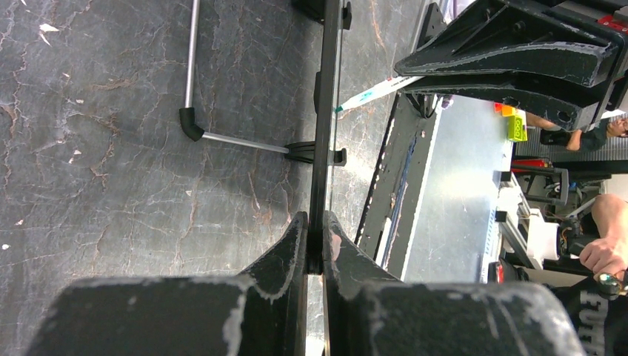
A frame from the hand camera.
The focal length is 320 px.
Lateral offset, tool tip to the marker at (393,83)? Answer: Right: 0.059 meters
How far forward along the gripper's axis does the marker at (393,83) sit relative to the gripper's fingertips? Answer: About 0.129 meters
